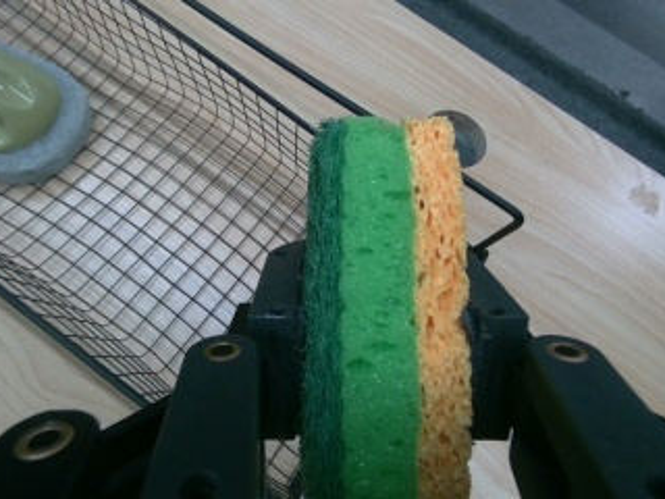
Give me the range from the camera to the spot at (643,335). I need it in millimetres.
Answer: 301 millimetres.
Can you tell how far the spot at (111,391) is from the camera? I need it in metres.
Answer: 0.238 metres.
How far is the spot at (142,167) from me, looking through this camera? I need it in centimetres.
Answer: 28.2 centimetres.
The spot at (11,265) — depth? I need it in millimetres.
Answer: 250 millimetres.
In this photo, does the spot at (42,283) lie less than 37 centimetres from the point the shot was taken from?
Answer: Yes.
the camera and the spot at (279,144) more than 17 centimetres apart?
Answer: Yes.
